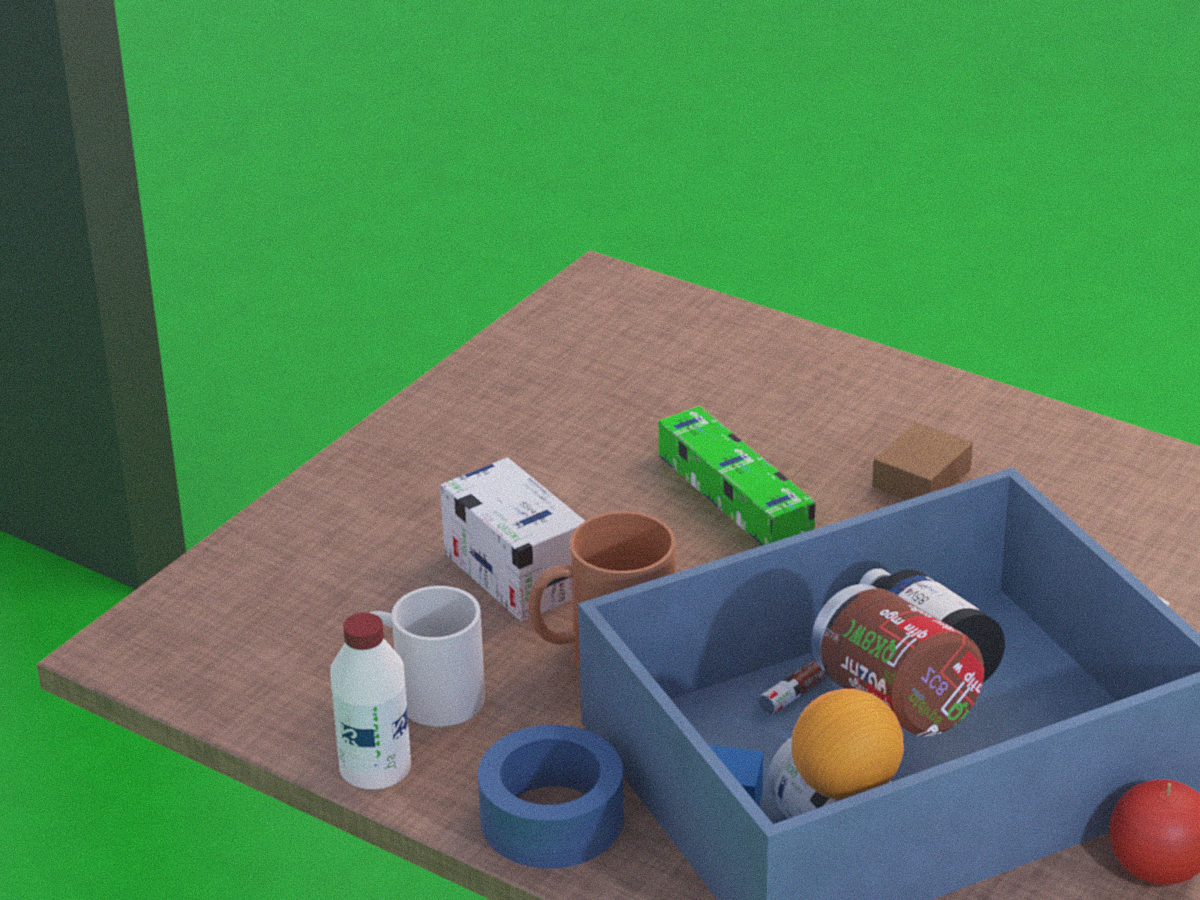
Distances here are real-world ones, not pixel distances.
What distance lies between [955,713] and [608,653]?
270 millimetres

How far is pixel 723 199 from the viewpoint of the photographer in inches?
178.07

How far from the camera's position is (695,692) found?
217.3cm

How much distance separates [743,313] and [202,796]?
1.05m

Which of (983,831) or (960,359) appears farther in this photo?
(960,359)

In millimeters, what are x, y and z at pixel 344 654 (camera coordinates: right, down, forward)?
(-194, 155, 2038)

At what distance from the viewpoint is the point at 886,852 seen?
1923 millimetres

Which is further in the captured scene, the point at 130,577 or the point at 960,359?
the point at 960,359

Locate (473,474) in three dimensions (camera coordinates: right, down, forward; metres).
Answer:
(-0.109, 0.021, 2.311)

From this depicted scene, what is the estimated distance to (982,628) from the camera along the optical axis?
6.701ft

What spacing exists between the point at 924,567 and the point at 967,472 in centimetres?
22.7

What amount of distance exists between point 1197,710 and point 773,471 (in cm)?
49.8

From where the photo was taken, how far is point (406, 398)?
8.366 feet

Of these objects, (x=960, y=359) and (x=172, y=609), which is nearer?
(x=172, y=609)

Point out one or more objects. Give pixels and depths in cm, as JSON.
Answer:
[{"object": "box", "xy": [921, 462], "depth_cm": 238.9}]

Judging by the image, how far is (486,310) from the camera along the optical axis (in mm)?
4238

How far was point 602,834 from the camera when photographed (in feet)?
6.60

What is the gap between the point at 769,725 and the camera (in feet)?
7.01
